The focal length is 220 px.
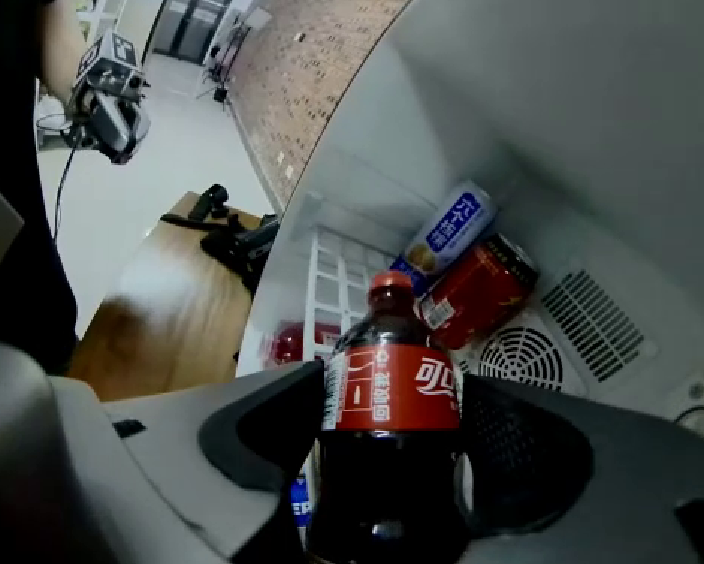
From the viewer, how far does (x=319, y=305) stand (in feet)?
0.589

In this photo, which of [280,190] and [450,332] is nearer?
[450,332]

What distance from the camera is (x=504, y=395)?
0.200ft

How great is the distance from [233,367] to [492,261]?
1.328ft

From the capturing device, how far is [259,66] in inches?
93.13

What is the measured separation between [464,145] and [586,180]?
0.113 m

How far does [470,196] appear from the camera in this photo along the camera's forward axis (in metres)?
0.175

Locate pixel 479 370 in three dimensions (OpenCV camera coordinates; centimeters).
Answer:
(11.6, 8.6, 18.5)

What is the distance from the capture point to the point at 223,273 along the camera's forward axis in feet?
1.532

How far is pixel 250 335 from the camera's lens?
359mm

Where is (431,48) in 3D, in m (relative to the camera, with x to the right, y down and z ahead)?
(0.044, -0.152, 0.096)

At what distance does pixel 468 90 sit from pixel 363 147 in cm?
10.2

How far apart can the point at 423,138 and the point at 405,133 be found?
17 mm

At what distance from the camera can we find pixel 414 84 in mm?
141

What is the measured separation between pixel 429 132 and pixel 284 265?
219mm

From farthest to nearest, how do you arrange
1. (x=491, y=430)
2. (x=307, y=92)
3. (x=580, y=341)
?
(x=307, y=92) > (x=580, y=341) > (x=491, y=430)

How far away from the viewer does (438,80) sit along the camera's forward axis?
126mm

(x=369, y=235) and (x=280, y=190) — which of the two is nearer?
(x=369, y=235)

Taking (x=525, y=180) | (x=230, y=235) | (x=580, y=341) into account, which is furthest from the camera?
(x=230, y=235)

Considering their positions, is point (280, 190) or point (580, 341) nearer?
point (580, 341)

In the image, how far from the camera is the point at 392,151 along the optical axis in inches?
7.24

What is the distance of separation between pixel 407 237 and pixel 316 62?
220.3cm

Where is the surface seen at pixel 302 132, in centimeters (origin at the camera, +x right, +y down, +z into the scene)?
(-44.4, -119.2, 162.0)
